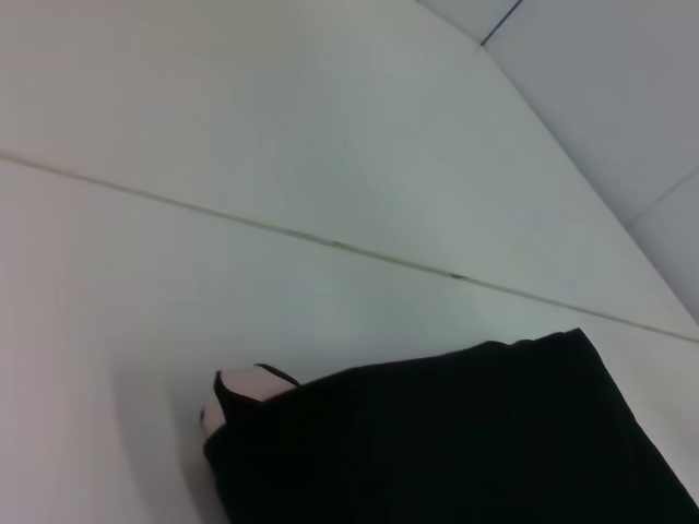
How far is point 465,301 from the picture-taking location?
0.429 metres

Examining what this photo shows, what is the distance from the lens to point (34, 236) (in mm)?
240

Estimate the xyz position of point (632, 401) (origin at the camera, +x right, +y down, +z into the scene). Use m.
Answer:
(0.219, 0.102, 0.508)

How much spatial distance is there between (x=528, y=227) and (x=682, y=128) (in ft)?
1.204

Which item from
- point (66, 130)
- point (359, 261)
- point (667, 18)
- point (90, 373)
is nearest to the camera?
point (90, 373)

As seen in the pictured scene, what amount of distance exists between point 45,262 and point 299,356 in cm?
10.9

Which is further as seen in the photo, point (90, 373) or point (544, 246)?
point (544, 246)

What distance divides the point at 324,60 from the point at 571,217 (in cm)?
34.1

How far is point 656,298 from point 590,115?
1.010 feet

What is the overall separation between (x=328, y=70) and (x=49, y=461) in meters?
0.420

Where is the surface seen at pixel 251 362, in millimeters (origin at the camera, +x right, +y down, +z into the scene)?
(-36, 39, 267)

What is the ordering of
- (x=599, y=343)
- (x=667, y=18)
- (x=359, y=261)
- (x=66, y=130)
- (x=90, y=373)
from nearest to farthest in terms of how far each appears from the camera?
(x=90, y=373), (x=66, y=130), (x=359, y=261), (x=599, y=343), (x=667, y=18)

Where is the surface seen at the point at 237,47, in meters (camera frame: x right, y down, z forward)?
(-0.072, -0.150, 0.460)

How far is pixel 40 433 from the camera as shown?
19.4 centimetres

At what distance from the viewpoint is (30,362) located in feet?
0.679

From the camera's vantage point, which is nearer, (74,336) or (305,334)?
(74,336)

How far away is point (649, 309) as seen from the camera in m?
0.694

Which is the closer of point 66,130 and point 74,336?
point 74,336

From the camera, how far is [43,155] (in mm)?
271

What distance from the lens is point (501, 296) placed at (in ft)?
1.552

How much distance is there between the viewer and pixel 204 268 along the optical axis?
287mm

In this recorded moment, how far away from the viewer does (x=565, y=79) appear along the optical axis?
3.149 feet

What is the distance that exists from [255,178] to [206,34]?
0.141 m
